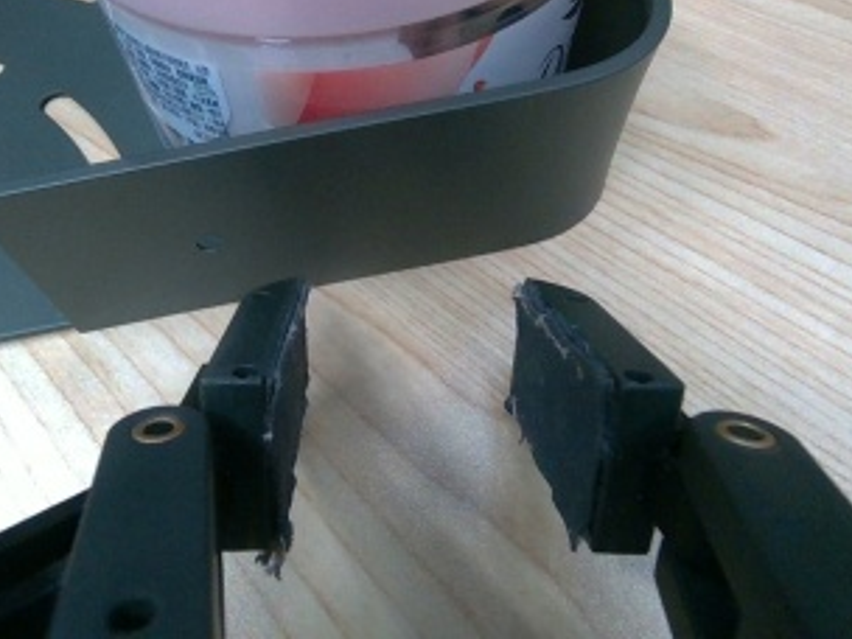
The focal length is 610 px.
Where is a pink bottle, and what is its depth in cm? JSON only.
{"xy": [267, 46], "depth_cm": 8.5}
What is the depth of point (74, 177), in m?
0.090
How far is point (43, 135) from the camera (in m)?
0.154
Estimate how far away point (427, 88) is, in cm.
9.3
